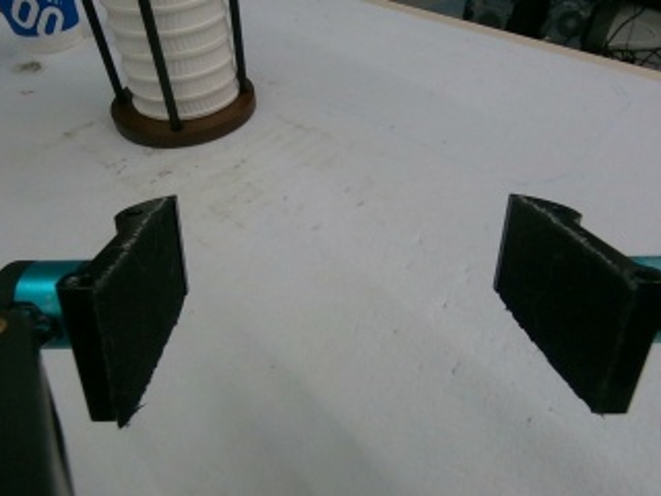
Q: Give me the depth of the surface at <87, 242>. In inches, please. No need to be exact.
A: 9 inches
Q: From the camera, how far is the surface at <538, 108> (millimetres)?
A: 337 millimetres
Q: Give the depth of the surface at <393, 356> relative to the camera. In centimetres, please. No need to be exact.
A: 19 centimetres
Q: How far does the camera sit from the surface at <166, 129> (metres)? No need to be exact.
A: 0.30 metres
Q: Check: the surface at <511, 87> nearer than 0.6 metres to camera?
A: yes
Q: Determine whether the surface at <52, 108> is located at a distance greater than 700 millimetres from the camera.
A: no
